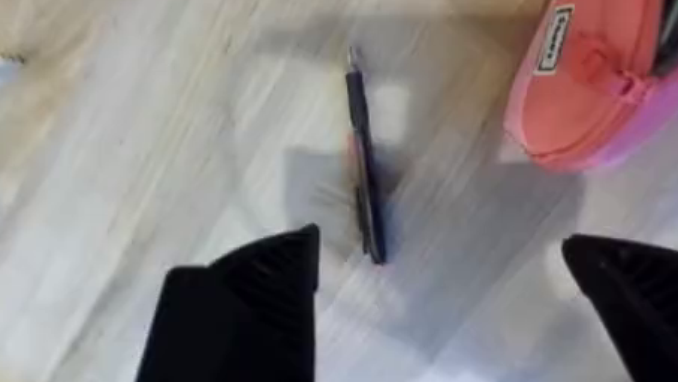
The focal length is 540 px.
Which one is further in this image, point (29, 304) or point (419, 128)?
point (29, 304)

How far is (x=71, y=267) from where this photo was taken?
39.4 cm

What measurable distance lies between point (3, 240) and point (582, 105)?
397 mm

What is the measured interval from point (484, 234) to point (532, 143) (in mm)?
72

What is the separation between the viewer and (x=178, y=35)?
365 mm

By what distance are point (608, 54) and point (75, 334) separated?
0.392m

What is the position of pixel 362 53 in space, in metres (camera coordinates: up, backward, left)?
(0.088, -0.356, -0.015)

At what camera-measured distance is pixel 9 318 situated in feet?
1.325

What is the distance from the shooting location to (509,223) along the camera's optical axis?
36.1cm

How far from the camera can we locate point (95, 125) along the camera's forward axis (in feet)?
1.243

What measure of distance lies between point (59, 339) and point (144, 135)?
17.1 cm

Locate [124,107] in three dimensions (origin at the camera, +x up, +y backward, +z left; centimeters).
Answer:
(5.8, -37.5, 14.8)

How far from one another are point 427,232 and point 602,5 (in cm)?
16.5

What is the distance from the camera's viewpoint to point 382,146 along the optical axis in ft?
1.188

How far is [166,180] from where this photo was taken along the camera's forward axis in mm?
379

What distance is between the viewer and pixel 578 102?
27.9 cm

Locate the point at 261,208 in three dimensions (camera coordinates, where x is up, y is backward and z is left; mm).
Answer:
(-13, -375, 54)

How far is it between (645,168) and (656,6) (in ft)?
0.430

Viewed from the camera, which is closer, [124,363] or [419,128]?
[419,128]

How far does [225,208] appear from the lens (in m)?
0.377
